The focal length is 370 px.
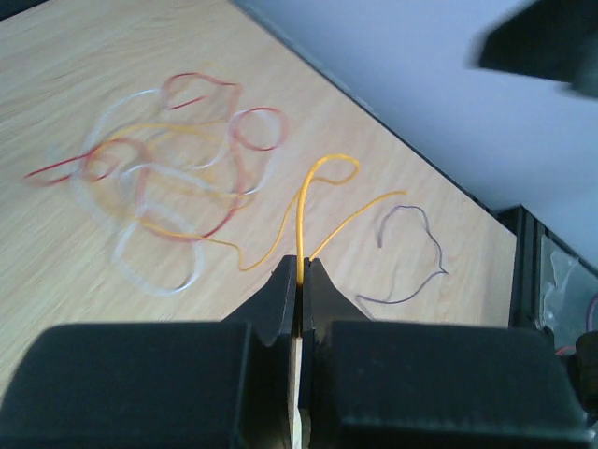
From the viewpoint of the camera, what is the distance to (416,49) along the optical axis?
1.764ft

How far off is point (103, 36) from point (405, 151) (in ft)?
1.40

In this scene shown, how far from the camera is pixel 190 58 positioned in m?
0.44

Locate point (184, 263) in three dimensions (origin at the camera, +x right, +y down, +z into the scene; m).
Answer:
(-0.108, 0.035, 0.342)

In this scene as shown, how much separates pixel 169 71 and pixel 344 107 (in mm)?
247

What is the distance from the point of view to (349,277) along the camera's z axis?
42.3cm

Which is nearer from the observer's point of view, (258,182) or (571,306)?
(258,182)

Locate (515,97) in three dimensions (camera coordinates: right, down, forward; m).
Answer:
(0.315, -0.187, 0.530)

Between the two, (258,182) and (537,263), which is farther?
(537,263)

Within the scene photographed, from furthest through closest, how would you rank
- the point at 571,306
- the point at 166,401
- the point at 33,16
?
the point at 571,306
the point at 33,16
the point at 166,401

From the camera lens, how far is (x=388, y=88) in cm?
60.0

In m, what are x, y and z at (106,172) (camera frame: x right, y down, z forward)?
(-0.181, -0.050, 0.342)

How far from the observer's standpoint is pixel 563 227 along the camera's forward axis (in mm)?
659

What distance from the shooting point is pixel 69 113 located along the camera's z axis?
1.141ft

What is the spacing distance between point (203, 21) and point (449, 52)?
347mm

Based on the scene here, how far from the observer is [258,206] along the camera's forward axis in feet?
1.32

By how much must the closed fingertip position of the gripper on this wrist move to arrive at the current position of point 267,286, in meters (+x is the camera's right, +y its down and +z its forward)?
(-0.003, 0.000, -0.042)

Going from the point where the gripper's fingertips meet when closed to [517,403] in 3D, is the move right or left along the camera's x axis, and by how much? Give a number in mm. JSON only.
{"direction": "right", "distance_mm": 24}

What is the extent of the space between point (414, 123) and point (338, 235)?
0.30 meters

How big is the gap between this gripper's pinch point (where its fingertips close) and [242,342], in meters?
0.12

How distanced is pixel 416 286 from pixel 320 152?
0.697ft

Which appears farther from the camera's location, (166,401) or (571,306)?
(571,306)

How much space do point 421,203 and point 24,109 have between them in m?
0.48

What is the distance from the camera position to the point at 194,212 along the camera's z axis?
1.202 ft

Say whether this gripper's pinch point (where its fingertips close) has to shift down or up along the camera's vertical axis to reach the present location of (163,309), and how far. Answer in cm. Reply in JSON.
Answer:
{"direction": "down", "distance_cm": 5.5}

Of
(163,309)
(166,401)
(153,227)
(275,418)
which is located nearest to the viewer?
(166,401)

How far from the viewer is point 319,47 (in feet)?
1.96
